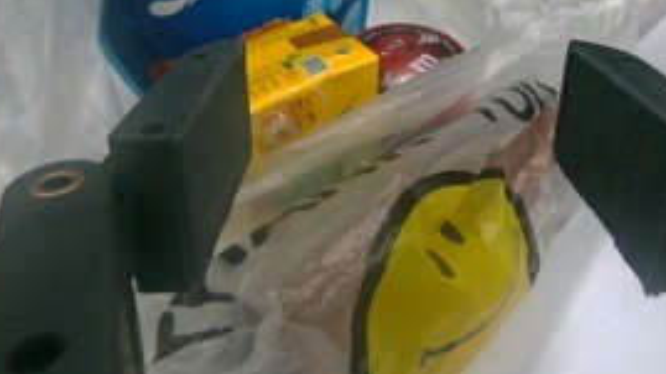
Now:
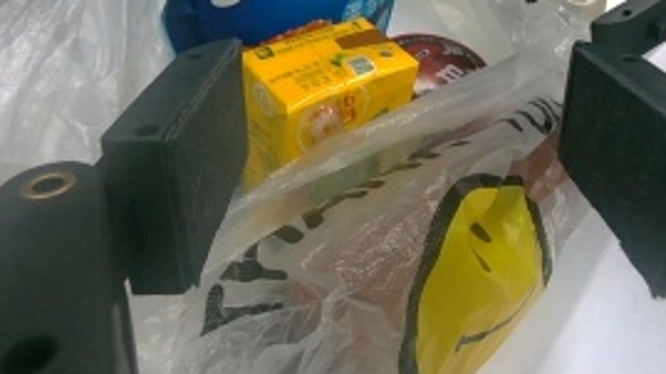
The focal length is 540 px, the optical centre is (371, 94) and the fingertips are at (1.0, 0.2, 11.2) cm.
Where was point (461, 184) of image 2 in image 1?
[418, 186]
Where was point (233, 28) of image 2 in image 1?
[181, 37]
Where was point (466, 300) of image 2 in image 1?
[427, 311]
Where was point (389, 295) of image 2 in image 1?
[329, 316]
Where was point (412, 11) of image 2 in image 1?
out of view
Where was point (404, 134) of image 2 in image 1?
[362, 136]
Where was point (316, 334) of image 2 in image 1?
[251, 362]
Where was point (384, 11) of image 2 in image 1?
[356, 2]
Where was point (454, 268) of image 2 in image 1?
[406, 279]
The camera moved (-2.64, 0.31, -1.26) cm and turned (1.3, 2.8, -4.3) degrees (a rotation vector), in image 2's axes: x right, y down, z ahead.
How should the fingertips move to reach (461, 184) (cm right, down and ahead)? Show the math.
Same point in image 1: (418, 186)
Lens distortion: small
Corrected for the turn = (418, 186) rotated by (-1.3, -2.8, 4.3) degrees = (384, 201)
Shift in x = 384 - 461 = -77 px
Pixels from centre = 384 - 371 = 13 px
Depth = (focal length * move right - pixels from centre * move ahead) / shift = (540 * (-2.64) - 13 * (-1.26)) / (-77) = (-1425.6 - (-16.38)) / (-77) = -1409.22 / (-77) = 18.3 cm
Right of the camera = (x - centre x) * depth / focal length = (461 - 371) * 18.3 / 540 = 3.0 cm
Down from the camera = (y - centre y) * depth / focal length = (184 - 94) * 18.3 / 540 = 3.0 cm
Offset = (right, down, depth) - fingertips = (3.0, 3.0, 18.3) - (1.0, 0.2, 11.2) = (2.0, 2.8, 7.1) cm
Would the fingertips close on that exact spot? no
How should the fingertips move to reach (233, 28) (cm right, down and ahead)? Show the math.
Same point in image 1: (181, 37)
Lens distortion: small
Corrected for the turn = (181, 37) rotated by (-1.3, -2.8, 4.3) degrees = (156, 33)
Shift in x = 156 - 233 = -77 px
Pixels from centre = 156 - 371 = -215 px
Depth = (focal length * move right - pixels from centre * move ahead) / shift = (540 * (-2.64) - (-215) * (-1.26)) / (-77) = (-1425.6 - 270.9) / (-77) = -1696.5 / (-77) = 22.0 cm
Right of the camera = (x - centre x) * depth / focal length = (233 - 371) * 22.0 / 540 = -5.6 cm
Down from the camera = (y - centre y) * depth / focal length = (28 - 94) * 22.0 / 540 = -2.7 cm
Offset = (right, down, depth) - fingertips = (-5.6, -2.7, 22.0) - (1.0, 0.2, 11.2) = (-6.6, -2.9, 10.8) cm
Would the fingertips close on that exact spot? no
